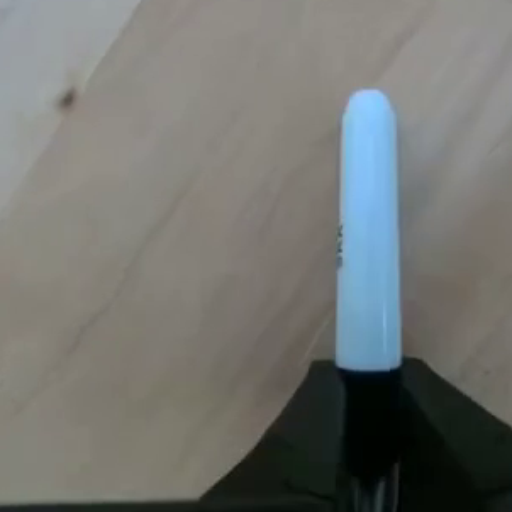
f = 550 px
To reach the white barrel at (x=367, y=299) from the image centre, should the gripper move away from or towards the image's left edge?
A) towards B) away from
B)
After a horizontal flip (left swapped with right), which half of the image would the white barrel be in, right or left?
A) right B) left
B)
